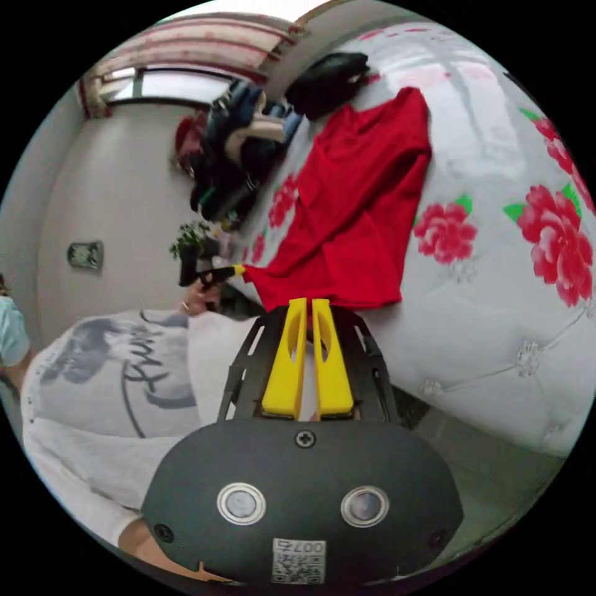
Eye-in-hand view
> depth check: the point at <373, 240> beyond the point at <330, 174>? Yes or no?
No
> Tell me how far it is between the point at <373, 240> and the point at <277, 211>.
~0.391m
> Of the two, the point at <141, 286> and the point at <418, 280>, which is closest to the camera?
The point at <418, 280>
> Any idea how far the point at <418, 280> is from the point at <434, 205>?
~0.098m
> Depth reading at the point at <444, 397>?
~0.132m
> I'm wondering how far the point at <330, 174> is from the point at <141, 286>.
~1.894m
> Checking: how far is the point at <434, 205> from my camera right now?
~0.153m
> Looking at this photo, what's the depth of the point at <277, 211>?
~0.508m
